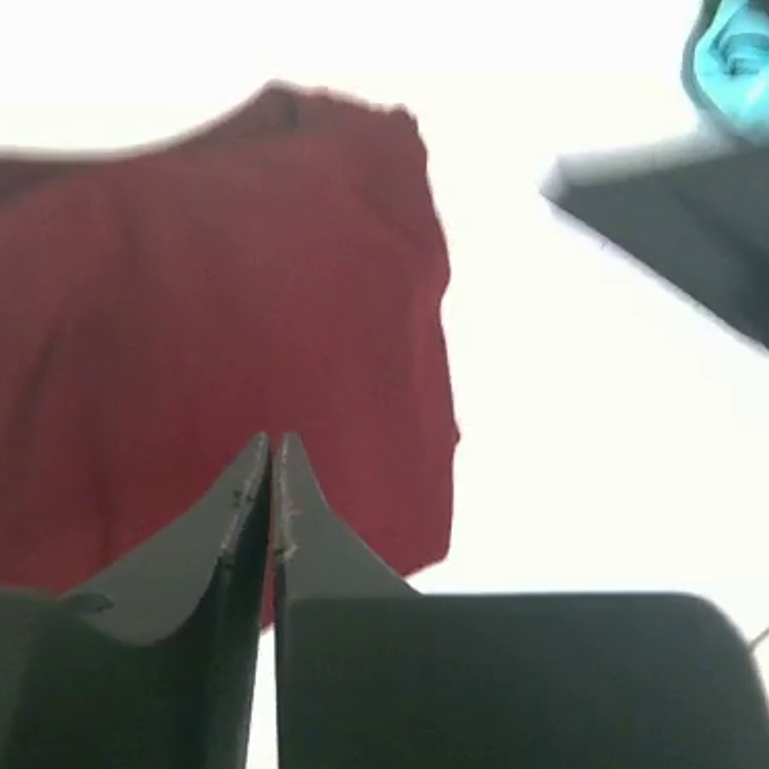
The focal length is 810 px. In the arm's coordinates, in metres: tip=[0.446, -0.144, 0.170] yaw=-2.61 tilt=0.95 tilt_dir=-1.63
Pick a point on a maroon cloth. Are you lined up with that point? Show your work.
Maroon cloth: at (11, 355)
Spot straight below the gripper: (2, 353)
Error right in the picture ≈ 0.002 m
Error up in the picture ≈ -0.001 m
Picture right, in the arm's axes = (cos(yaw), sin(yaw)) = (cos(-2.61), sin(-2.61)) = (-0.862, -0.507)
Picture up, in the arm's axes = (-sin(yaw), cos(yaw)) = (0.507, -0.862)
Move = error right · picture right + error up · picture up = 0.002 · (-0.862, -0.507) + (-0.001) · (0.507, -0.862) = (-0.002, 0.000) m
New position = tip + move = (0.446, -0.144) + (-0.002, 0.000) = (0.444, -0.144) m
Length of the move = √((-0.002)² + 0.000²) = 0.002 m
Lined up (within 0.02 m)? 0.002 < 0.02, so yes
